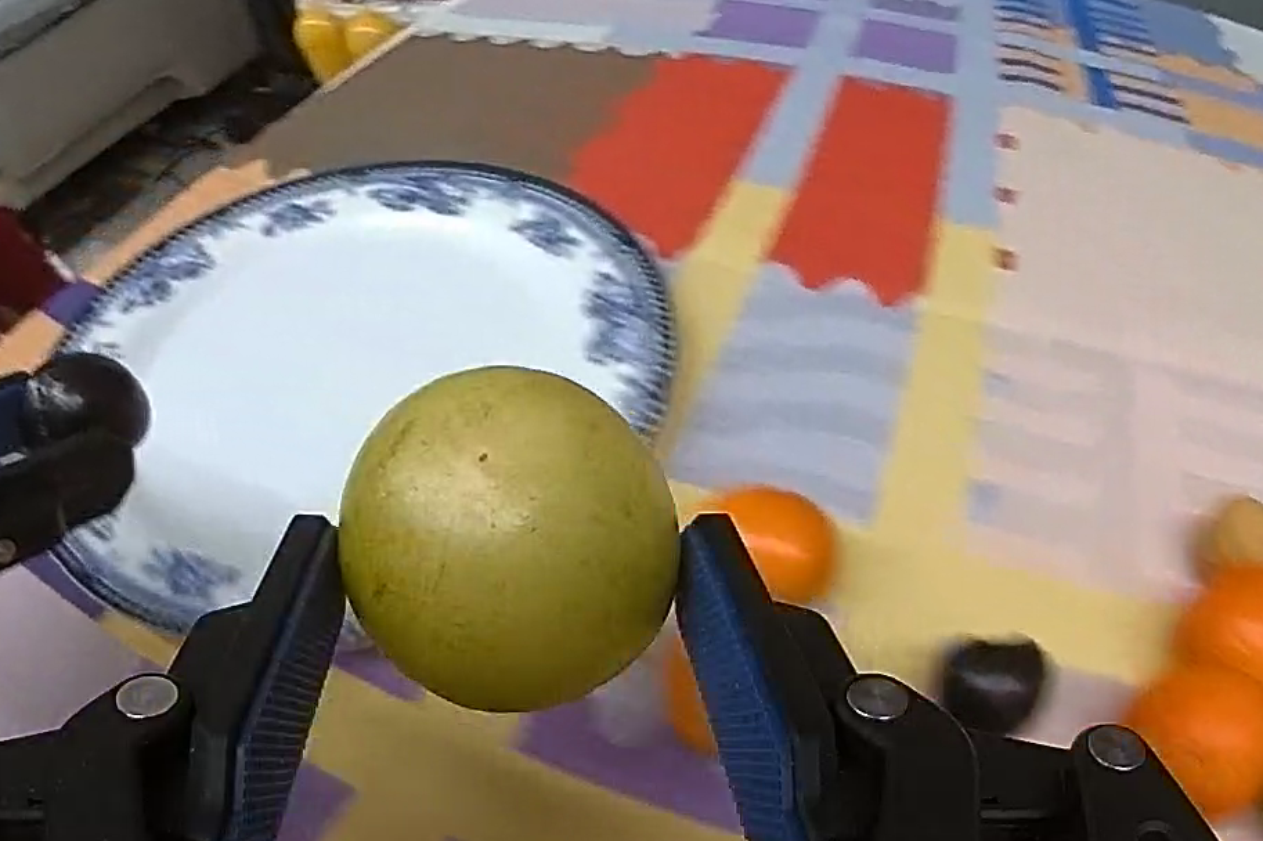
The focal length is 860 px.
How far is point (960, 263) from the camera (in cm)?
28.4
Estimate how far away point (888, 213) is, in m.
0.312
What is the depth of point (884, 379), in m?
0.246
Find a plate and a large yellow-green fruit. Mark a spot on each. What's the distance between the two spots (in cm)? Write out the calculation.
Plate: at (360, 309), depth ≈ 29.9 cm
Large yellow-green fruit: at (508, 540), depth ≈ 9.8 cm
Difference across the image ≈ 5.9 cm
Depth difference = 29.9 − 9.8 = 20.1 cm
Straight-line distance = √(difference across the image² + depth difference²) = √(5.9² + 20.1²) = 20.9 cm
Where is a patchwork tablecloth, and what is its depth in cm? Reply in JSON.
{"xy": [1121, 239], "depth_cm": 28.1}
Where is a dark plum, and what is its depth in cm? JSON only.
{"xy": [992, 675], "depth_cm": 14.8}
